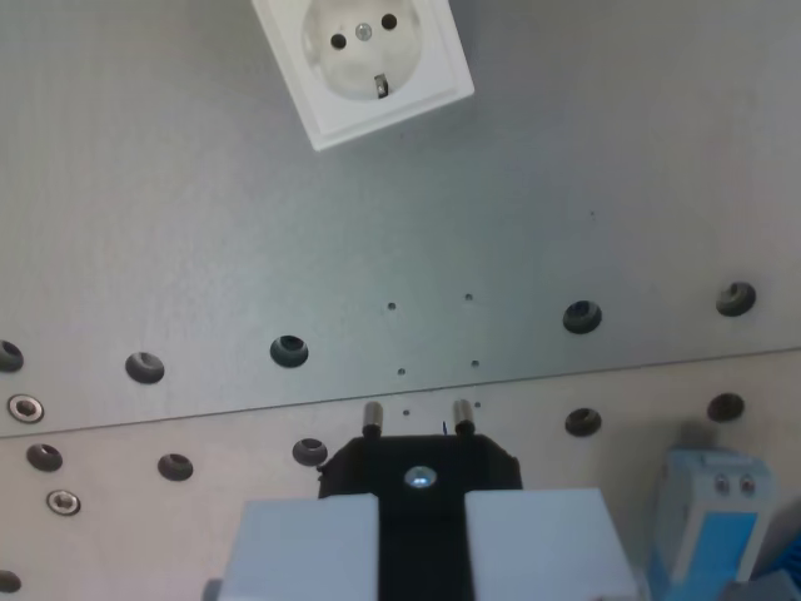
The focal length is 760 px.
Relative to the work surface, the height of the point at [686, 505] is 3.6 centimetres.
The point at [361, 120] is 5.2 centimetres above the work surface.
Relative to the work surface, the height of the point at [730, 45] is 0.0 centimetres.
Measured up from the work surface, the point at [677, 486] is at 2.3 centimetres.
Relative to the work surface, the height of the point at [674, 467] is 1.6 centimetres.
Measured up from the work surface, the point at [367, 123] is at 5.1 centimetres.
